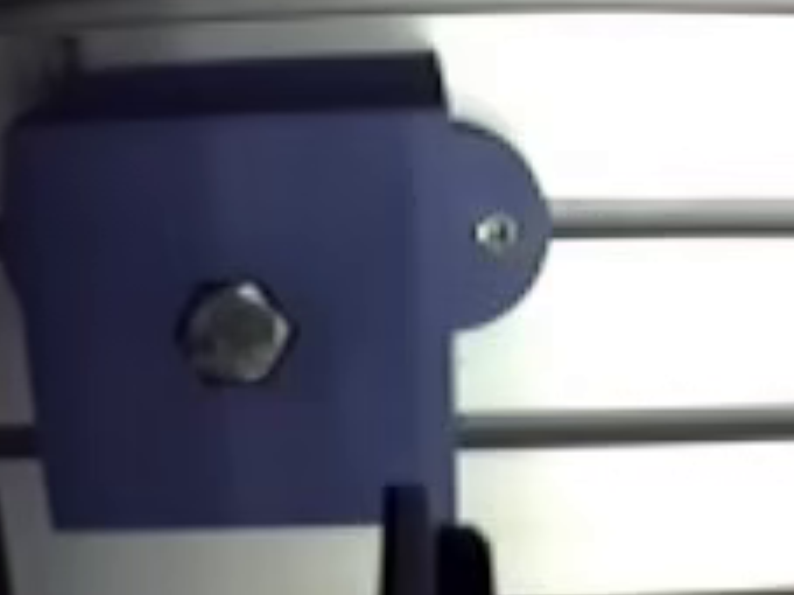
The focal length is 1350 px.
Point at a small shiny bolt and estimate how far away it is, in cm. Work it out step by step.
Position in the image: (232, 327)
Opposite edges: (196, 296), (270, 370)
Apparent size = √((270 - 196)² + (370 - 296)²) = 105 px
True size ≈ 1.8 cm
Depth = focal length · true size / apparent size = 1350 · 1.8 / 105 = 23.1 cm
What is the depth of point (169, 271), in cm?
22.0
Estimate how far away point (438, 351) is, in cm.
22.6
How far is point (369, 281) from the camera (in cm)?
22.1
